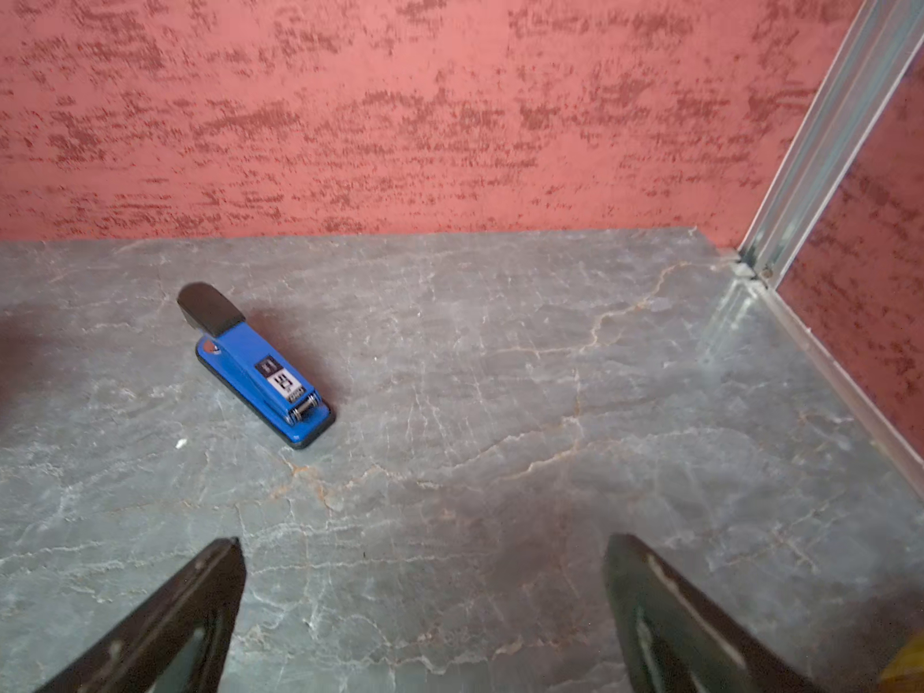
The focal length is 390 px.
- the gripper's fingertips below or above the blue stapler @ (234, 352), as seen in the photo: below
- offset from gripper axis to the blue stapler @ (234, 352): left by 12.8 cm, down by 3.9 cm
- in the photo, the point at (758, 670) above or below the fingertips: below
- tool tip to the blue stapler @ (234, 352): 21.9 cm
